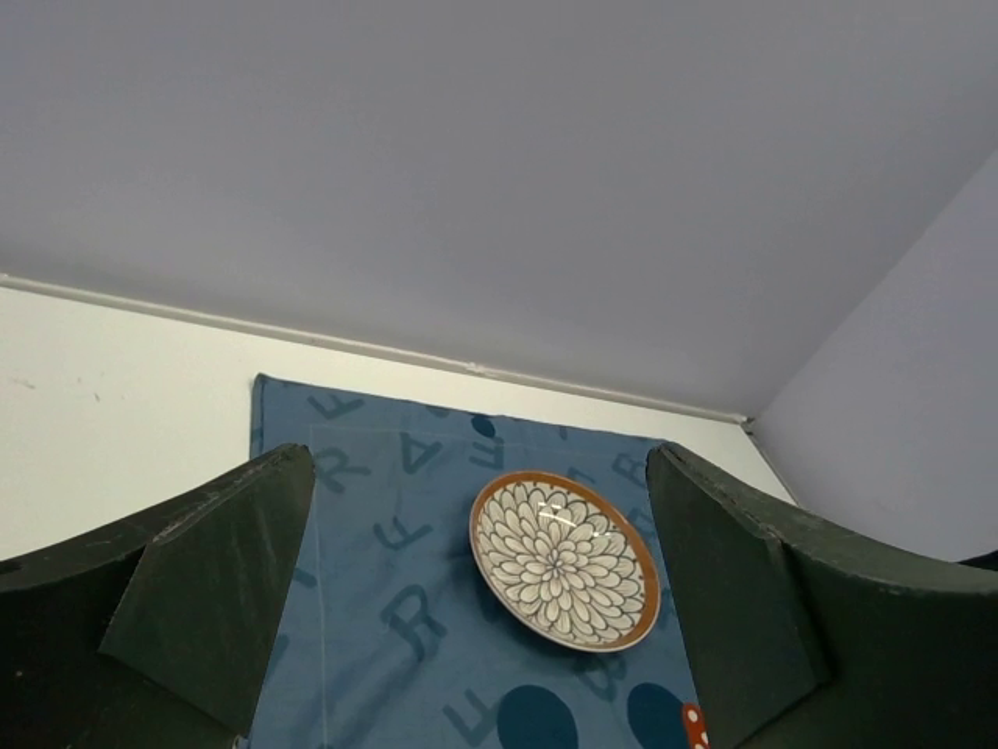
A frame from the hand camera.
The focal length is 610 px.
How far does the hand need to go straight ahead to be even with the cloth seen at (399, 651), in cm? Digits only.
=> 5.6
In this wrist-cam shot, is the cloth seen at (399, 651) on the left or the right side of the fingers?
=> left
